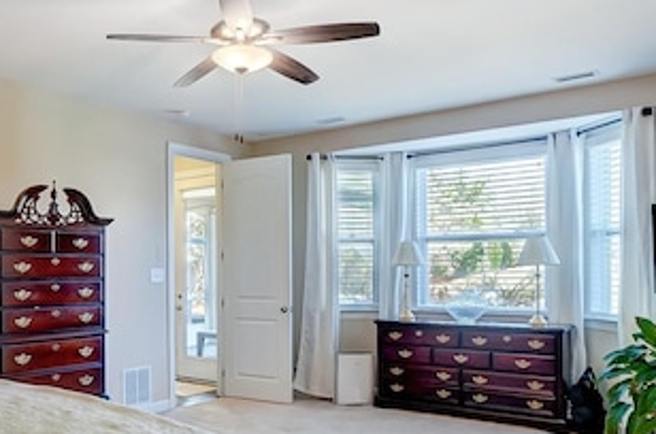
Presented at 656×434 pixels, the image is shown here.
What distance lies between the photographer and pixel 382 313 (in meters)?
6.06

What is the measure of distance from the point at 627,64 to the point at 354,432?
3076mm

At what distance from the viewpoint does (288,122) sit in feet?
19.0

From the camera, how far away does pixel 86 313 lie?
12.1 feet

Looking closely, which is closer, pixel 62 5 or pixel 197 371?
pixel 62 5

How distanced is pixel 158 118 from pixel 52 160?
1.19 m

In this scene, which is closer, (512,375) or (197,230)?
(512,375)

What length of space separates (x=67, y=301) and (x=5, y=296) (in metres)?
0.41

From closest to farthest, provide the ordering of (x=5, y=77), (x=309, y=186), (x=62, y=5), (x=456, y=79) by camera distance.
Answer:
(x=62, y=5) < (x=5, y=77) < (x=456, y=79) < (x=309, y=186)

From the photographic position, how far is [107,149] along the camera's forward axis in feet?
15.5

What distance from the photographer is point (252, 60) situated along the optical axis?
116 inches

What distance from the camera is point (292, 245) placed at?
6.23 meters

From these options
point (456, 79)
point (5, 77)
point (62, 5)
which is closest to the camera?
point (62, 5)

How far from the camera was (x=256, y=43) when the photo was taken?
2854mm

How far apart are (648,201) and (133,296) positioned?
377cm

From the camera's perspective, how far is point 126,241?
482cm

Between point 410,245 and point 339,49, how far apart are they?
7.79ft

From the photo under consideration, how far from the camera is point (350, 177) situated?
625cm

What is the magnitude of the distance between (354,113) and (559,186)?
5.72 ft

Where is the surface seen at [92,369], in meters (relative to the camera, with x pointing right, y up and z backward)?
(-1.50, -0.97, -3.66)

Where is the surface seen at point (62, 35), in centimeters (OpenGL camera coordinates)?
(-148, 102, -331)

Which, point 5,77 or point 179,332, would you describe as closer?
point 5,77

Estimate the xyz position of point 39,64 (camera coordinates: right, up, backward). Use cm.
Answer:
(-184, 98, -375)
